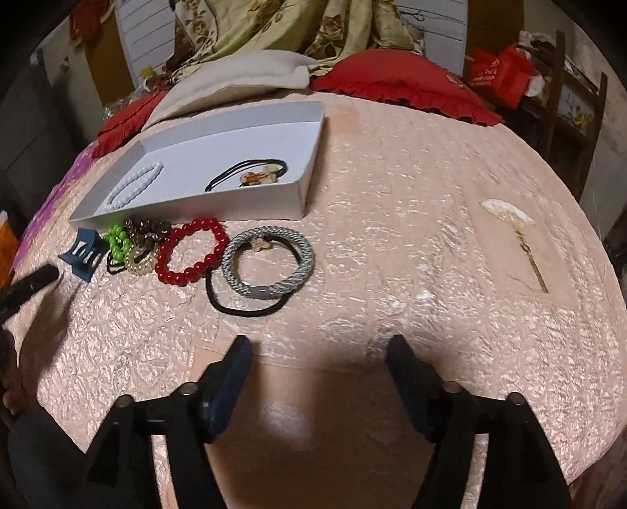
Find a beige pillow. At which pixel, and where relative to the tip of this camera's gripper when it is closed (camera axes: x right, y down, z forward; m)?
[227, 82], offset (-0.178, -0.429, 0.214)

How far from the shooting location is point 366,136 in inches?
9.77

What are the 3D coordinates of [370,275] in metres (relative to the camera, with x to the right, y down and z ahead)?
(0.033, -0.002, 0.144)

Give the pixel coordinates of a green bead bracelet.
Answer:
(118,239)

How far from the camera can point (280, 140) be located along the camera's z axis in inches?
10.02

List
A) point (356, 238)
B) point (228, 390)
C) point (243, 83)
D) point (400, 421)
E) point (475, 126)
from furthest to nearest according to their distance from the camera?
1. point (243, 83)
2. point (475, 126)
3. point (356, 238)
4. point (400, 421)
5. point (228, 390)

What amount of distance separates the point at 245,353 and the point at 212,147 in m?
0.289

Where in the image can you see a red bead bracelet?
(190,251)

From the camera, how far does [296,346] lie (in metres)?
0.124

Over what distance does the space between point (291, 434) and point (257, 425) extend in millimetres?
18

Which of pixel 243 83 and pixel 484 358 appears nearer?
pixel 484 358

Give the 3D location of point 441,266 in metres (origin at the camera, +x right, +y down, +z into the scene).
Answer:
(0.083, -0.008, 0.144)

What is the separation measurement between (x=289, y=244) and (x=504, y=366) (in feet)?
0.518

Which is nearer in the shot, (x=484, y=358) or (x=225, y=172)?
(x=484, y=358)

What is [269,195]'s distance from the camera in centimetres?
15.8

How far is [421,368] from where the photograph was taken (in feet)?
0.274

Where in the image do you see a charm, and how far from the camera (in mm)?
(251, 174), 205 mm

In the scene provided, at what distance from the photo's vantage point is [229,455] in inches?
3.64

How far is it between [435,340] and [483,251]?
0.086 metres

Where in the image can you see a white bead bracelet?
[135,186]

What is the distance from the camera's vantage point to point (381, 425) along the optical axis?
0.098 meters

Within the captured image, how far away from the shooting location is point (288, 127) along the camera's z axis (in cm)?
27.8

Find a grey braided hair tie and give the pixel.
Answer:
(269, 260)
